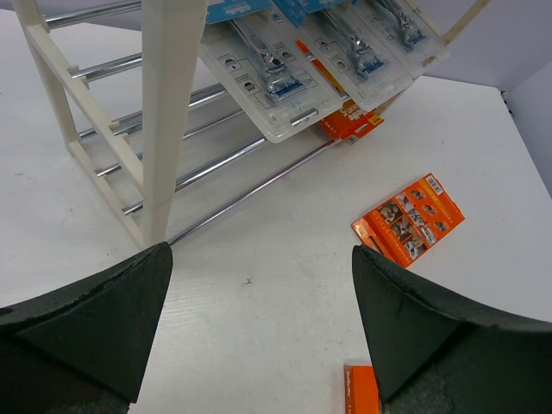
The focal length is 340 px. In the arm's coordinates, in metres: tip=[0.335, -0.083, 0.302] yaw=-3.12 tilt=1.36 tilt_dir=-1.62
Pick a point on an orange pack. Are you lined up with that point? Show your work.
Orange pack: at (403, 228)
Spot straight below the gripper: (190, 327)
Gap right in the image ~ 0.300 m
Gap up in the image ~ 0.160 m
Image right, in the arm's axes = (cos(yaw), sin(yaw)) = (cos(-3.12), sin(-3.12)) = (-1.000, -0.022)
Image up, in the arm's axes = (-sin(yaw), cos(yaw)) = (0.022, -1.000)
Move = gap right * image right + gap up * image up = 0.300 * (-1.000, -0.022) + 0.160 * (0.022, -1.000) = (-0.296, -0.167) m
New position = tip + move = (0.335, -0.083) + (-0.296, -0.167) = (0.039, -0.250) m
Length of the move = sqrt((-0.296)**2 + (-0.167)**2) = 0.340 m
Lined up (within 0.02 m)? 0.340 >= 0.02, so no
